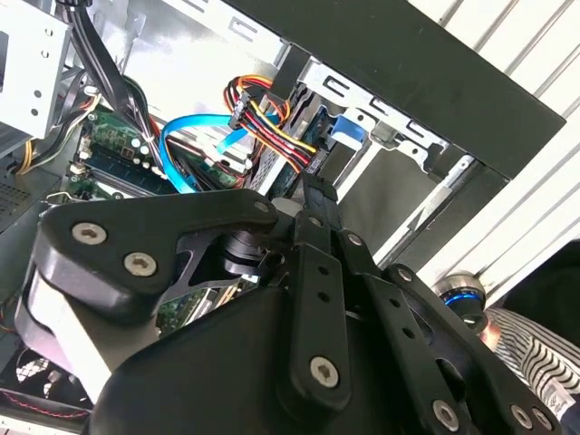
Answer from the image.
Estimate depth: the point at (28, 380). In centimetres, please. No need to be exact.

33 cm

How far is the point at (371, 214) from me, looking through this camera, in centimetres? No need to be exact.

30 cm

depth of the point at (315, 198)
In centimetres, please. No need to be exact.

15 cm

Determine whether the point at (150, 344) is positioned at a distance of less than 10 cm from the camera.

Yes

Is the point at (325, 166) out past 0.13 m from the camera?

Yes

